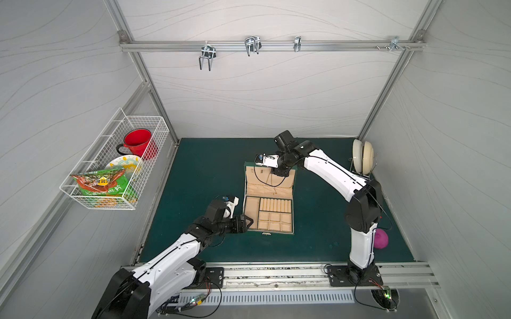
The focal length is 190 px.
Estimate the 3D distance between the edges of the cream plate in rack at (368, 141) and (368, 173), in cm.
16.3
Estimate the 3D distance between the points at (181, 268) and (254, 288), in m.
0.293
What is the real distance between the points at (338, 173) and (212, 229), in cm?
44.1
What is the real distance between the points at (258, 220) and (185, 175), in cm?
49.0
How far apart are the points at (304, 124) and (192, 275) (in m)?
0.961
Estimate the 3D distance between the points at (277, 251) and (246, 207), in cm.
22.5
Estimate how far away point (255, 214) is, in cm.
87.1
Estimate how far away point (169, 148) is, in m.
1.219
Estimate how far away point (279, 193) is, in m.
0.924
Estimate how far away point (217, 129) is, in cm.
120.4
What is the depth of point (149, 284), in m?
0.430
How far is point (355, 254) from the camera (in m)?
0.636
